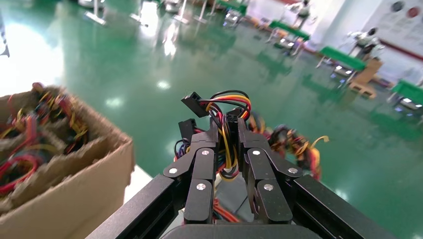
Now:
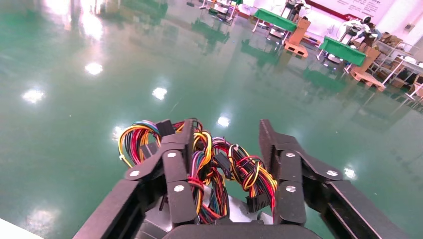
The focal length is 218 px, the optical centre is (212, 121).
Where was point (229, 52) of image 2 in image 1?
[289, 84]
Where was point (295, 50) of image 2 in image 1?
[361, 90]
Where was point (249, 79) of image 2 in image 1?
[306, 112]
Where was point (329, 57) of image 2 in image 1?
[403, 101]
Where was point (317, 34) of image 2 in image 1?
[391, 75]
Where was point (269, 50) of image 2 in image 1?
[332, 87]
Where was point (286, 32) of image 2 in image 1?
[353, 70]
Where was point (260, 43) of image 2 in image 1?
[322, 79]
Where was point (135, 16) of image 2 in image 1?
[207, 44]
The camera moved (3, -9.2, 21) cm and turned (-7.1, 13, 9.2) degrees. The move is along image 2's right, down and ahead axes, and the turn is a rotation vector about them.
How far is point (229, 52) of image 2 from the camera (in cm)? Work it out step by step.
Match in image 1: (289, 84)
Lens distortion: small
With the camera's turn undone = (289, 84) rotated by (7.1, -13, -9.2) degrees = (230, 50)
Disparity in y = 50 - 52 = -2 px, too small to triangulate
Depth: about 377.3 cm
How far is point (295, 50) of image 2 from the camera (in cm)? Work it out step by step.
Match in image 1: (361, 90)
Lens distortion: small
With the camera's turn undone = (361, 90) rotated by (7.1, -13, -9.2) degrees = (292, 49)
Disparity in x = 292 - 295 = -3 px, too small to triangulate
Depth: about 546.1 cm
